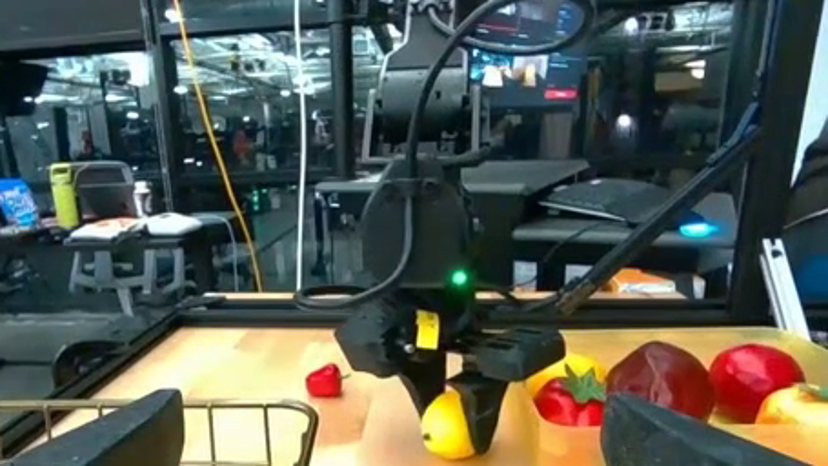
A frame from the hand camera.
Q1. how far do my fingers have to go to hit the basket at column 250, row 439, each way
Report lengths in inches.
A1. The basket at column 250, row 439 is 3.7 inches left, 8.7 inches down and 13.5 inches forward.

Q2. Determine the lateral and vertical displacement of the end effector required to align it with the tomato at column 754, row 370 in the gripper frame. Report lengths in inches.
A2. Aligning the claw with the tomato at column 754, row 370 in the gripper frame takes 10.1 inches right and 4.4 inches down.

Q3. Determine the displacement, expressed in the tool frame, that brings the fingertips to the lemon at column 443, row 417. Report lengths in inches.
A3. The fingertips will meet the lemon at column 443, row 417 after a gripper-frame move of 2.5 inches right, 6.9 inches down and 11.8 inches forward.

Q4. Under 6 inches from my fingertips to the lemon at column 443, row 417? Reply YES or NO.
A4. NO

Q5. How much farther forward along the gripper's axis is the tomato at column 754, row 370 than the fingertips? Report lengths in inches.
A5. Around 9.9 inches to go.

